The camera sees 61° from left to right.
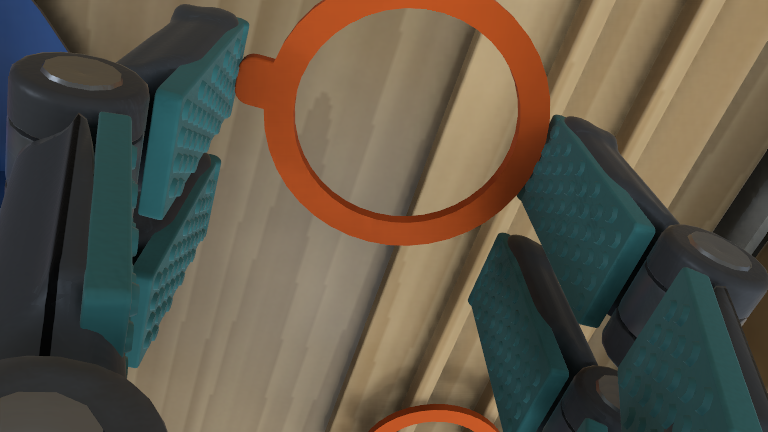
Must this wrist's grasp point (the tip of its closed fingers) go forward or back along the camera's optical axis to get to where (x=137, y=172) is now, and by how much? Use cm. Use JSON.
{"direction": "back", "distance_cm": 4.2}

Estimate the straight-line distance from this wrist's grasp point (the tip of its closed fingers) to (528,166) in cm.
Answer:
3.5

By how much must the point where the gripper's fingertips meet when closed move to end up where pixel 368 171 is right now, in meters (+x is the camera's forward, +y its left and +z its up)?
(0.082, 0.003, 0.013)

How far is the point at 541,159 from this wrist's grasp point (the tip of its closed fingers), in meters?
0.038

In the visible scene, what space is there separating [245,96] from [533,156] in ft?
0.198

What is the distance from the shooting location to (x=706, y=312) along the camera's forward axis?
0.079m

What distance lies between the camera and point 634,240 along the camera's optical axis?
9.8cm

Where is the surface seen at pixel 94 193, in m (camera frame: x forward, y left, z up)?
(0.061, 0.027, 0.002)

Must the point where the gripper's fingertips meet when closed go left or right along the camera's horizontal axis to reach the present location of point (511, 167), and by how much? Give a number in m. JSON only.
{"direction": "right", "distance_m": 0.029}

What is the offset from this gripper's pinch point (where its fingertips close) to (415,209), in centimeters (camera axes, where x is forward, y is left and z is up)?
(8.1, -1.3, 0.1)

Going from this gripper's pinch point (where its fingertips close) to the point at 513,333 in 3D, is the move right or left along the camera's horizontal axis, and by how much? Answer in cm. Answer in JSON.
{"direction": "right", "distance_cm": 2.8}

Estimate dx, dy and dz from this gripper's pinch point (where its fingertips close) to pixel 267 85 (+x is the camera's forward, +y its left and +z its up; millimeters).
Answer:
(-1, 20, 24)

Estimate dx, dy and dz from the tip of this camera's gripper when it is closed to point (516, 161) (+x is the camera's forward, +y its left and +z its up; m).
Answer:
(0.008, -0.030, 0.010)

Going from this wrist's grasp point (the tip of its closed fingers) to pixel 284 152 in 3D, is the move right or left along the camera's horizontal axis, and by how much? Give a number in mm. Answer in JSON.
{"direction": "left", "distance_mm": 18}

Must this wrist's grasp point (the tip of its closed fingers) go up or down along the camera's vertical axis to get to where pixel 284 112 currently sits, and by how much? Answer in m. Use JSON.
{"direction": "up", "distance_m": 0.019}

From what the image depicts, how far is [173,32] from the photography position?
106 mm

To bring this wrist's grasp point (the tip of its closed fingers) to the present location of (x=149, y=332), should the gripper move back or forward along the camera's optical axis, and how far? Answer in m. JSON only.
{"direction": "back", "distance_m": 0.020}

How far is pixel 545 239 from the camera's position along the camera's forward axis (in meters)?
0.125

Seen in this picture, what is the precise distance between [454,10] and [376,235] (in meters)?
0.051

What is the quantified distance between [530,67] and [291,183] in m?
0.054
